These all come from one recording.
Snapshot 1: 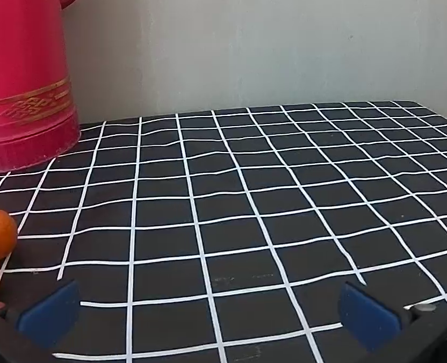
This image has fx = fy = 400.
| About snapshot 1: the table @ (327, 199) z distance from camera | 31cm. |
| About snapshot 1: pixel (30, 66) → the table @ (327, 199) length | 30cm. |
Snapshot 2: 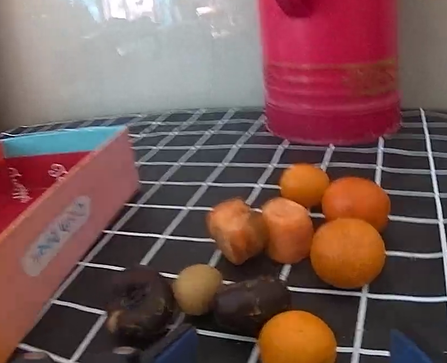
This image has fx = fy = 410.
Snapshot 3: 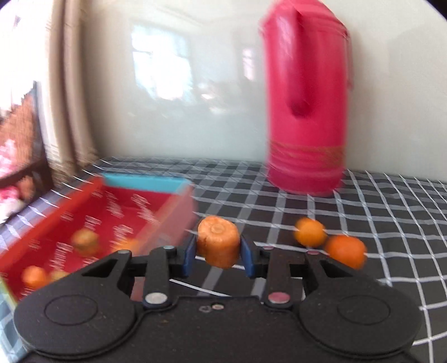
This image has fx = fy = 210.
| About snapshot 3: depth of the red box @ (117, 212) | 30cm. |
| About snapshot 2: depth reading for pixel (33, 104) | 68cm. |
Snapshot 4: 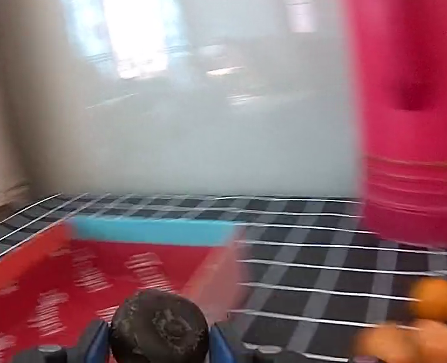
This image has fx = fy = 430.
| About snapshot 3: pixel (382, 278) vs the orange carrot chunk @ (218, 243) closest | The orange carrot chunk @ (218, 243). |
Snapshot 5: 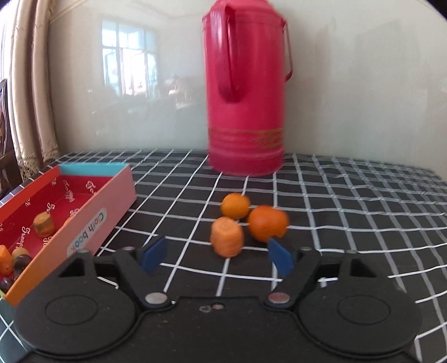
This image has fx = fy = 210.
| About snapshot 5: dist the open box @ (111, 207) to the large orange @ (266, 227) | 18cm. |
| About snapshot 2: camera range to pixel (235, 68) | 53cm. |
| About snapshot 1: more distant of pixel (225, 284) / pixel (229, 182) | Pixel (229, 182). |
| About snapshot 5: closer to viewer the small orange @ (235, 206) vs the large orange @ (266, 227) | The large orange. |
